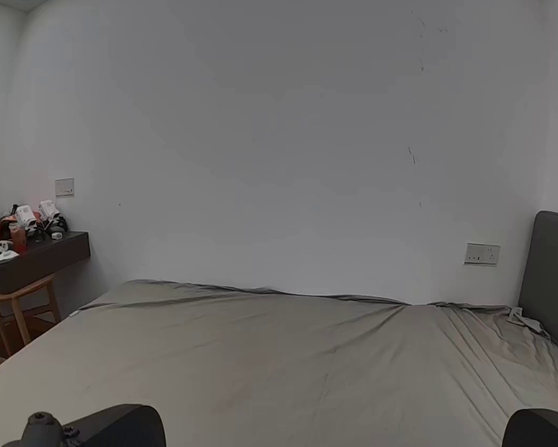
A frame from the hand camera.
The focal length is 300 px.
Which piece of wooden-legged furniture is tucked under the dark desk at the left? A stool
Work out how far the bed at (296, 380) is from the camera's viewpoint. 73.3 cm
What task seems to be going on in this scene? The gripper seems to be working over the bed, perhaps to straighten the sheet.
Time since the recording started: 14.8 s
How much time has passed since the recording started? 14.8 seconds have passed since the recording started.
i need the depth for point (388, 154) 117.4 cm
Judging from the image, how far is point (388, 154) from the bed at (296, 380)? 93.1 cm
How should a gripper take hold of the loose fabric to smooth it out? Pinch an edge and pull gently
